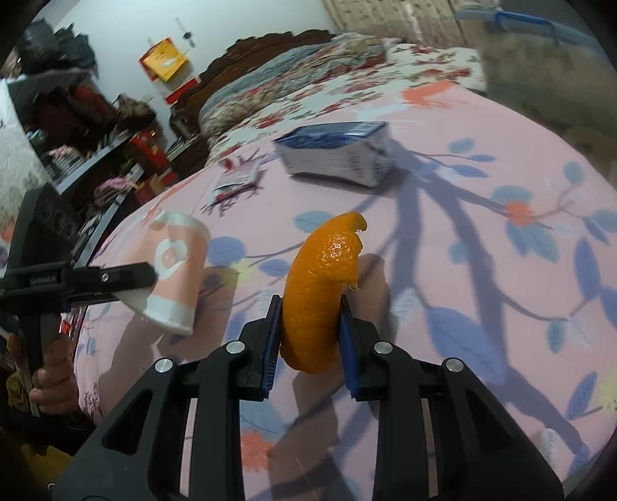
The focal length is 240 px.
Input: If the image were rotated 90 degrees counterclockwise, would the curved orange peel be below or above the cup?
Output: above
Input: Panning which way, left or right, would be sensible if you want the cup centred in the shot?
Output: left
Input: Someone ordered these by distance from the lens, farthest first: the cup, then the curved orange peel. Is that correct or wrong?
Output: correct
